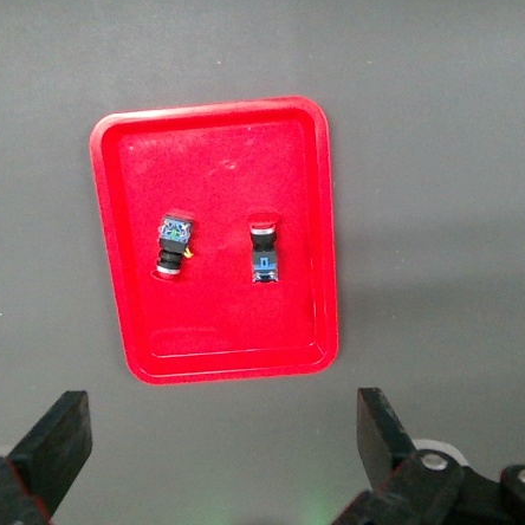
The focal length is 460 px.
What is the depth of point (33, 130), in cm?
53.2
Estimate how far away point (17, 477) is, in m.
0.104
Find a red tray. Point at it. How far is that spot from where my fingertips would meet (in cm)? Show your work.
Where the fingertips would meet: at (225, 419), depth ≈ 16.4 cm
Red tray: at (215, 159), depth ≈ 53.9 cm
Forward = object depth - fingertip depth = 53.9 - 16.4 = 37.5 cm
Right of the fingertips ≈ -3.5 cm
Down from the fingertips ≈ -16.5 cm
Total distance = √(forward² + right² + down²) = √(37.5² + (-3.5)² + (-16.5)²) = 41.1 cm
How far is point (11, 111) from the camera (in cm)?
52.7
